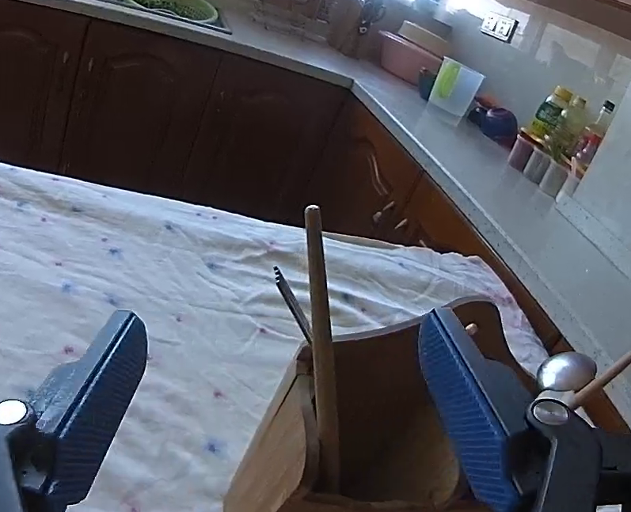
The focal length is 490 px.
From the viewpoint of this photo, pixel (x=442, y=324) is 11.0 centimeters away.
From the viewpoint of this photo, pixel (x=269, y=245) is 52.2 centimeters away.
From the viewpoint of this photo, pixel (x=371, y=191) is 109.5 centimeters away.
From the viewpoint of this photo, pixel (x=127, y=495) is 25.0 centimeters away.
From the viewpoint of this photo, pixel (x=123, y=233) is 44.2 centimeters away.
